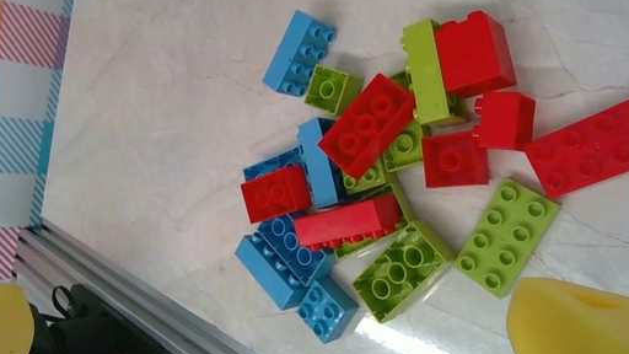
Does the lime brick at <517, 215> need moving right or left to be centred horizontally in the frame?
Left
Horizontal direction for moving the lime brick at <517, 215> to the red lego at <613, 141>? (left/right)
Right
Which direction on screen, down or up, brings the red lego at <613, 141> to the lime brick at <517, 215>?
Down
